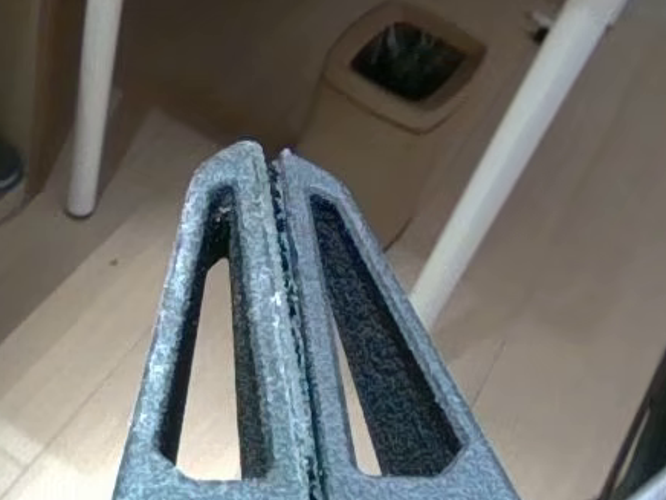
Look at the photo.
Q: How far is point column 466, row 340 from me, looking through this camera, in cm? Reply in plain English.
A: The camera is separated from point column 466, row 340 by 137.1 cm.
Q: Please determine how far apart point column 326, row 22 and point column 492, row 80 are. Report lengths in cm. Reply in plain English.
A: The real-world distance between point column 326, row 22 and point column 492, row 80 is approximately 30.7 cm.
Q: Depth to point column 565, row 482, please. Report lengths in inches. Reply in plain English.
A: The estimated depth of point column 565, row 482 from the camera is 50.3 in.
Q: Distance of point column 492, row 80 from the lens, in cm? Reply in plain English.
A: The camera is separated from point column 492, row 80 by 177.8 cm.
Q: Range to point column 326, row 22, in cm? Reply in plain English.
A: The camera is separated from point column 326, row 22 by 174.4 cm.
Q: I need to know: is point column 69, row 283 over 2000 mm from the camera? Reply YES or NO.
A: NO
